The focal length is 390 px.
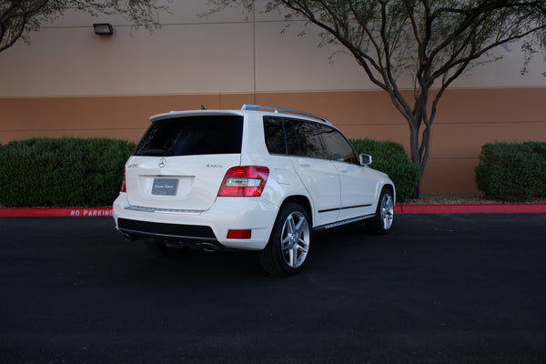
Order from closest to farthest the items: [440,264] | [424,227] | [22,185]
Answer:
[440,264]
[424,227]
[22,185]

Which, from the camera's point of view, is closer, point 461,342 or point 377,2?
point 461,342

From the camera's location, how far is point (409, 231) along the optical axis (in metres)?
6.57

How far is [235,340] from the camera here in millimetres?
2664

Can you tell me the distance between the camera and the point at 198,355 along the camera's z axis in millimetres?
2457

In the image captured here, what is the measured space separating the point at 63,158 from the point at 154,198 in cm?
604

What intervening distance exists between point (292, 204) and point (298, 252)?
60 cm

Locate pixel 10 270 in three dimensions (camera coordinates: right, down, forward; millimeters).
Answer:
(-2950, 997, 4336)

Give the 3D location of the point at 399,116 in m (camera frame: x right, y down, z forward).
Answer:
(3.86, -2.01, 11.73)

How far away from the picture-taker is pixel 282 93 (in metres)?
11.9

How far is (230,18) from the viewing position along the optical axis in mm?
11875

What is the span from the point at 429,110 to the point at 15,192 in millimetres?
11192

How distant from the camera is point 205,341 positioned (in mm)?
2646

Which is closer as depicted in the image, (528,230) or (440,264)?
(440,264)

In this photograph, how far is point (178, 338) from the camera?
2.70 m

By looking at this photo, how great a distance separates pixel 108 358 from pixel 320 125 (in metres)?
3.70

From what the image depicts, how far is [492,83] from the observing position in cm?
1159

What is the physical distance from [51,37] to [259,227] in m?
11.9

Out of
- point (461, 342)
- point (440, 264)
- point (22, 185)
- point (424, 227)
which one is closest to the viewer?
point (461, 342)

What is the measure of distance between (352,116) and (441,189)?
3474mm

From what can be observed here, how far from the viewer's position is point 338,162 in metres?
5.14

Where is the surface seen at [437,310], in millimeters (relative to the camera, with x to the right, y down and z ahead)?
(1350, 1059, 3172)

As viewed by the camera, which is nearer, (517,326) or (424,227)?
(517,326)
